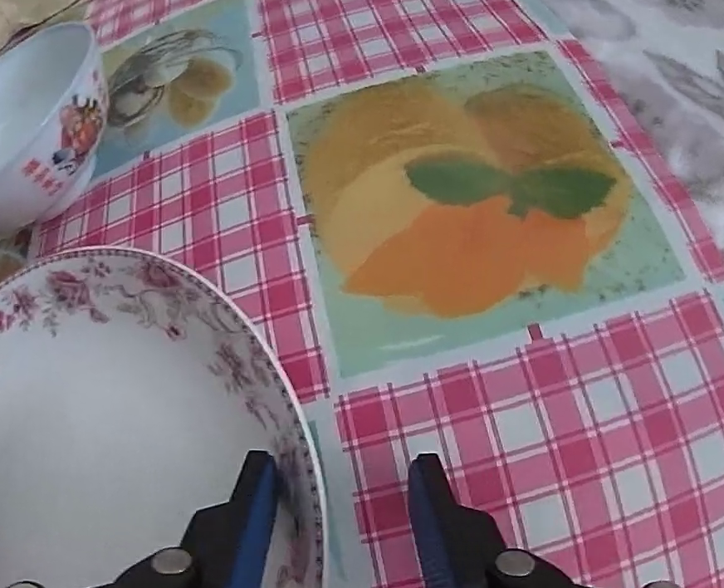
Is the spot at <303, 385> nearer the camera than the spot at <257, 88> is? Yes.
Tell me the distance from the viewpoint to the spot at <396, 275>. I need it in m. Approximately 0.159 m.
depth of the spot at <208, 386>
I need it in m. It's 0.144 m away.
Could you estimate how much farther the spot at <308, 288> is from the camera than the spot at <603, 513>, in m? The spot at <308, 288> is farther by 0.046 m.
